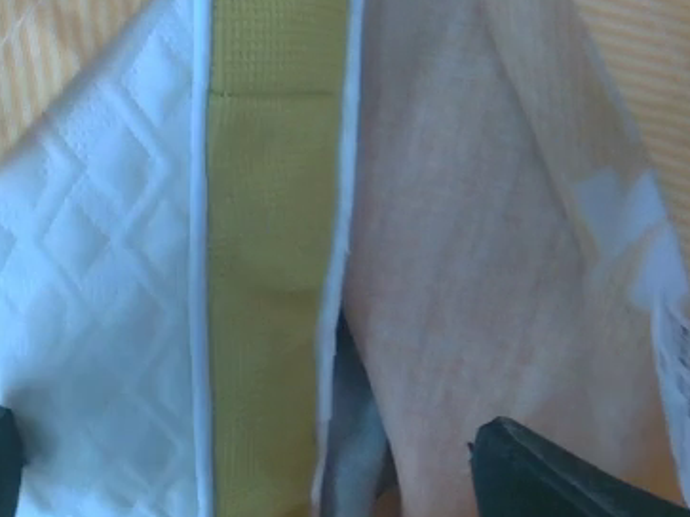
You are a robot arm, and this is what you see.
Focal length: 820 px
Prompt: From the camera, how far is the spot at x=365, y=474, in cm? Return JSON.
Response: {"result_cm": 17.4}

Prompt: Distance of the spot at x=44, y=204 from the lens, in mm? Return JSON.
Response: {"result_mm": 129}

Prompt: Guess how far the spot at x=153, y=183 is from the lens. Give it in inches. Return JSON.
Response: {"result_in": 5.0}

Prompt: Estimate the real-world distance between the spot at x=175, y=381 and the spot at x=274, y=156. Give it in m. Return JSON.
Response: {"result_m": 0.041}

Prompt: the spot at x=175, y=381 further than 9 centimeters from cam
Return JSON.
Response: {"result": true}

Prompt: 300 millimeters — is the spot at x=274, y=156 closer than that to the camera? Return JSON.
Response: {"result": true}

